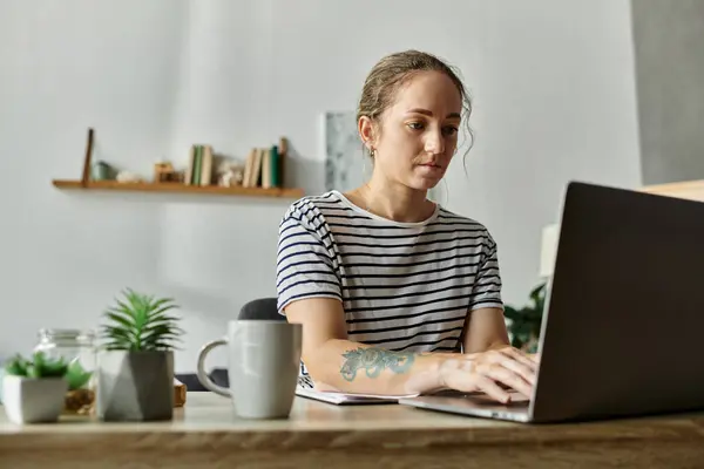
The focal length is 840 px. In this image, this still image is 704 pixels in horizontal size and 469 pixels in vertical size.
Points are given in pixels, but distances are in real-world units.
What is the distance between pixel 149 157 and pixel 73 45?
0.58m

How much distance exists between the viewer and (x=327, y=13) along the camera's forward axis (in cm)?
375

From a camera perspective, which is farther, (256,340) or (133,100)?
(133,100)

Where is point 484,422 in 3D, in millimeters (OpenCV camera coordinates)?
(112, 160, 712)

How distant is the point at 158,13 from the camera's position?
11.9 ft

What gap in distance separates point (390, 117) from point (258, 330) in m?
0.78

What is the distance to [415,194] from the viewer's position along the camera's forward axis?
152cm

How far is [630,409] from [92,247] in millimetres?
3010

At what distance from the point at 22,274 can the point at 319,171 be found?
4.29 feet

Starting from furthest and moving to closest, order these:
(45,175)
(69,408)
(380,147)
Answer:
(45,175) → (380,147) → (69,408)

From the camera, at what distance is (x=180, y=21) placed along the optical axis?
3.64 metres

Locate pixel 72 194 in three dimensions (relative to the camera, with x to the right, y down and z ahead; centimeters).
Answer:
(-116, -17, 348)

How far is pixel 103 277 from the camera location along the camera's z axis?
3.47m

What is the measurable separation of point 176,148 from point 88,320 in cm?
81

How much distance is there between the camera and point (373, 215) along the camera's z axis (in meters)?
1.52

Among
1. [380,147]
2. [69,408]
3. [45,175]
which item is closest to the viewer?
[69,408]

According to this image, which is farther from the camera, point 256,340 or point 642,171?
point 642,171

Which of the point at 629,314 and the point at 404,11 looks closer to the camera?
the point at 629,314

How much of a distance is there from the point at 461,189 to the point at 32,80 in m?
1.90

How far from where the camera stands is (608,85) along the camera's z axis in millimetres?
3961

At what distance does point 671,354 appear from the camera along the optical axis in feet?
2.57

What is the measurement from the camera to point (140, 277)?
11.5ft

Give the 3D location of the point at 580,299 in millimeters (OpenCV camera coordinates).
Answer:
(190, 54, 699)
